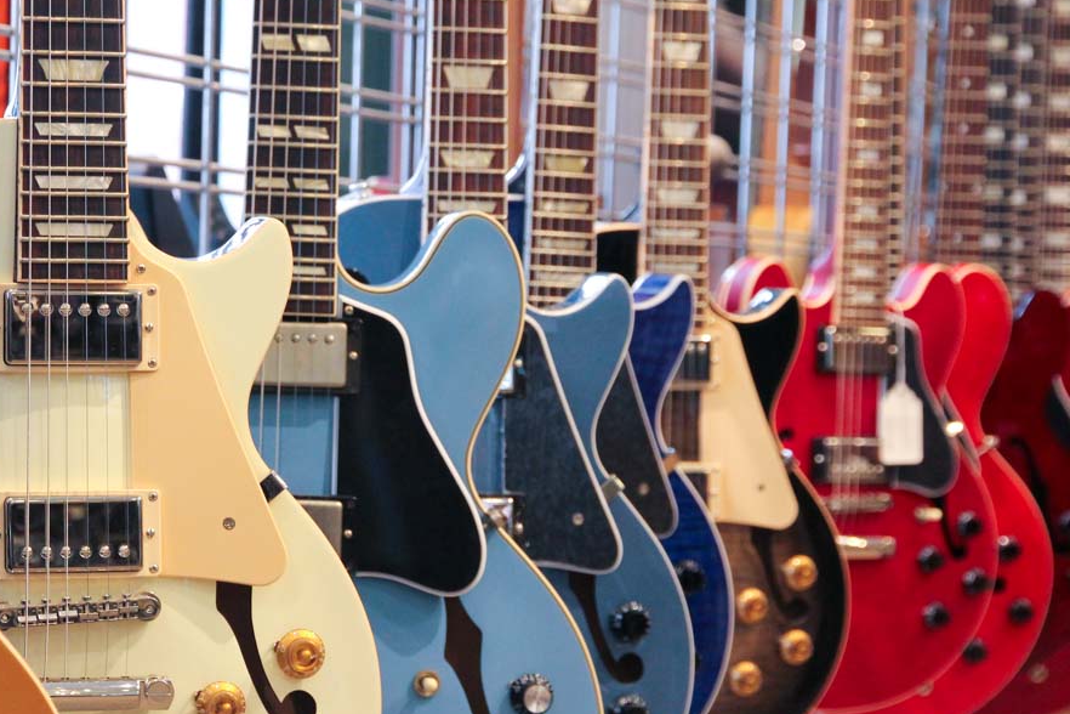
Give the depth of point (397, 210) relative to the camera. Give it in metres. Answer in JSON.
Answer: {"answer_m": 1.57}
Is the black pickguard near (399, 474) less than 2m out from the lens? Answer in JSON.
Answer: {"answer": true}
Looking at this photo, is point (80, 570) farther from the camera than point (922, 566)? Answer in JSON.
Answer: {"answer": false}
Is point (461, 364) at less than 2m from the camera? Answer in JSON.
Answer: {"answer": true}
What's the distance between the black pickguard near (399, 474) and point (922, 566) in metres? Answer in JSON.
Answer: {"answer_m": 0.60}
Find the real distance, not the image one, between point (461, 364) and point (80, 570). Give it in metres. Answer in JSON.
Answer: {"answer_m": 0.27}
